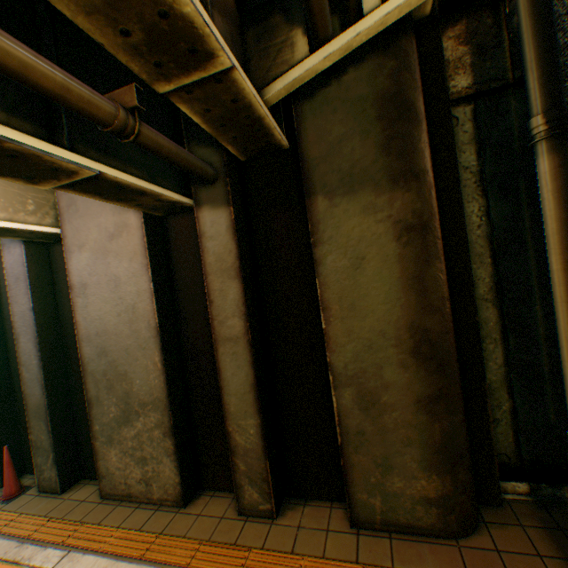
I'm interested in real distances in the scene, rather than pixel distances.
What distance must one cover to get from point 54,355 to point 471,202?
6.71m

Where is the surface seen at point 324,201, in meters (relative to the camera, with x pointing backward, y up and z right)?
(-3.20, 0.92, 0.45)

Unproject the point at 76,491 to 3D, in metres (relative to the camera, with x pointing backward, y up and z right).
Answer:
(-4.64, -3.39, -3.39)

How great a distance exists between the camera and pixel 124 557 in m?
3.31

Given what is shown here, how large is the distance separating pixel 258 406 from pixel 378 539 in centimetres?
190

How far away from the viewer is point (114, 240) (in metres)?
4.07

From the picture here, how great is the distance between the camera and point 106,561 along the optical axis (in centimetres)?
330

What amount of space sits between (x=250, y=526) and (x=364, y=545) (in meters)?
1.36

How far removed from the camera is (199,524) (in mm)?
3643

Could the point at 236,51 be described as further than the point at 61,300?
No

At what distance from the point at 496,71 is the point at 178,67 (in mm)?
3652

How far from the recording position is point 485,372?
3592mm

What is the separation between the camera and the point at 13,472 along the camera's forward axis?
4.78 metres

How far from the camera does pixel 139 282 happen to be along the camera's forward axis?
3986 mm

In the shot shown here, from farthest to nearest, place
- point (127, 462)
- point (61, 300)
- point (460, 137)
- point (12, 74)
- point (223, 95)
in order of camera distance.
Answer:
point (61, 300)
point (127, 462)
point (460, 137)
point (223, 95)
point (12, 74)

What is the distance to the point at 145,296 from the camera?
397 centimetres

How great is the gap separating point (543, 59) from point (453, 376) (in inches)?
111

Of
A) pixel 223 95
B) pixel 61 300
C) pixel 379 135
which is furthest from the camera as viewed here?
pixel 61 300

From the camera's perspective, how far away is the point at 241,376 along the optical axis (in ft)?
11.8

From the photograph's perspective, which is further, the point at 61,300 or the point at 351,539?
the point at 61,300

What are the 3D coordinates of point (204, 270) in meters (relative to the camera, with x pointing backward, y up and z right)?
(-3.67, 0.18, -1.03)

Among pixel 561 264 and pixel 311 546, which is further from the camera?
pixel 311 546

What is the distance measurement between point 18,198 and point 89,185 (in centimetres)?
221
